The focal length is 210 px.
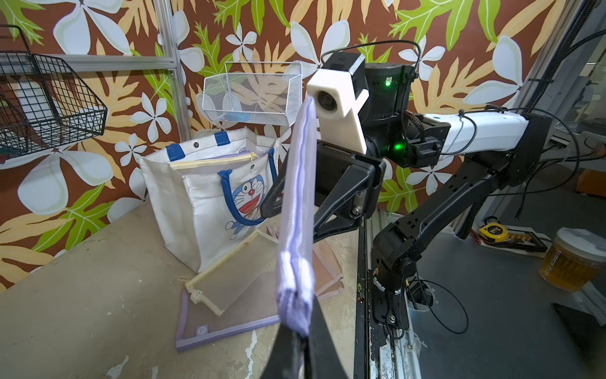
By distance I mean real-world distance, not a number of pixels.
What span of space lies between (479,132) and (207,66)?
763 mm

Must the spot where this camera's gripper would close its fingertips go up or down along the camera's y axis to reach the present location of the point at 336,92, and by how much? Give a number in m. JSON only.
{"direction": "up", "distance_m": 0.119}

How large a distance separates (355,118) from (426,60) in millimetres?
506

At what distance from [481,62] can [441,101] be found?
106 millimetres

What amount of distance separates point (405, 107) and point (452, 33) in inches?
16.06

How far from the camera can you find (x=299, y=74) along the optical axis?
63.3 cm

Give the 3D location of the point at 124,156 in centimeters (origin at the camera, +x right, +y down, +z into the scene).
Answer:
(-52.9, -8.6, 63.4)

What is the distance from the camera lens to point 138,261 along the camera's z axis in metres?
0.510

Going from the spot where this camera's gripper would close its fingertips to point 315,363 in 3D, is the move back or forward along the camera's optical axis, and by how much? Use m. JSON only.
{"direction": "back", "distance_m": 0.036}

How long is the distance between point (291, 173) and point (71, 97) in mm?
683

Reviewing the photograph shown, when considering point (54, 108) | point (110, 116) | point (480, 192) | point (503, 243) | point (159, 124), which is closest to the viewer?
point (480, 192)

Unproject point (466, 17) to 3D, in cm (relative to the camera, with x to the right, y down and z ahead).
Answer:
(37.7, -36.3, 48.4)

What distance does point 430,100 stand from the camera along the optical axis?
1.888ft

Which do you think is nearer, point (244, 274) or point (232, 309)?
point (232, 309)

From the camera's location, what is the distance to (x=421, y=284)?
0.513 m

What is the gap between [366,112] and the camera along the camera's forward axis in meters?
0.245

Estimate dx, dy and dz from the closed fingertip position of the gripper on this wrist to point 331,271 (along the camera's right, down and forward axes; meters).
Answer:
(0.068, 0.132, 0.394)

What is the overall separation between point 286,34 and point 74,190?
66.9 centimetres

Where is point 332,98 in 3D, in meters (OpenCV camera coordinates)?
(0.025, -0.068, 0.175)

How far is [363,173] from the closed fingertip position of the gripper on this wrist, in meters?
0.128

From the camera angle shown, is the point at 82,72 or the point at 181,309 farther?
the point at 82,72

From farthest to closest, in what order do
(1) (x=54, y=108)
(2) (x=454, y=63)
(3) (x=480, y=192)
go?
(2) (x=454, y=63) > (1) (x=54, y=108) > (3) (x=480, y=192)

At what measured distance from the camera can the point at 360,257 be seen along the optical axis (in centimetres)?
58.1

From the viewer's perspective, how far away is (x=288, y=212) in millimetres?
87

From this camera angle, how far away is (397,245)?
1.431 ft

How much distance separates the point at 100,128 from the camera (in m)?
0.429

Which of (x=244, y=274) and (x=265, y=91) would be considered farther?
(x=265, y=91)
